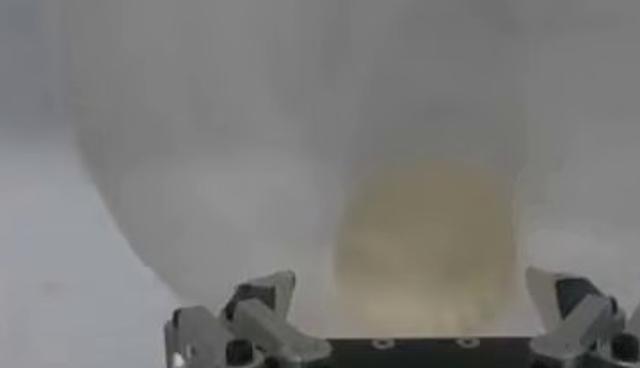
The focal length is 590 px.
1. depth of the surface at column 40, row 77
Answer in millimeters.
249 millimeters.
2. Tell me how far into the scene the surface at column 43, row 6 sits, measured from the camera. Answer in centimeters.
24.5 centimeters.
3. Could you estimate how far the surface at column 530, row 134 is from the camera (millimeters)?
254 millimeters.
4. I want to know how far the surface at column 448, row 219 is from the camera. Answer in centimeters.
26.2 centimeters.
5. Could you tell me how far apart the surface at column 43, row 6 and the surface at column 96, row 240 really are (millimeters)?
98 millimeters.
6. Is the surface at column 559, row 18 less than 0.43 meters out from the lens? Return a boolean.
True
